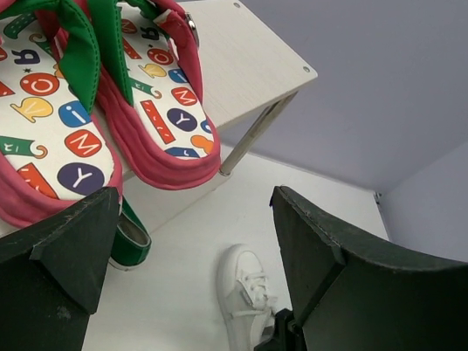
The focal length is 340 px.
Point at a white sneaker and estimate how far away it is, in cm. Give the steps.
Location: (245, 300)
Edge pixels: (220, 307), (272, 296)
Size in the image = sqrt((272 - 220)**2 + (307 - 296)**2) = 53 px
Physical size ~ 9.2 cm
Depth = focal length * physical size / size in the image = 340 * 9.2 / 53 = 59.0 cm
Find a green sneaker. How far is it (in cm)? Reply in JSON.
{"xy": [133, 241], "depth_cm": 45.7}
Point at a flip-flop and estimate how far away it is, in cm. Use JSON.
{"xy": [164, 133], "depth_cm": 25.4}
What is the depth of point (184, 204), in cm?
63.0
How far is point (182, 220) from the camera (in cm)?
66.5
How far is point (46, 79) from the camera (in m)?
0.240
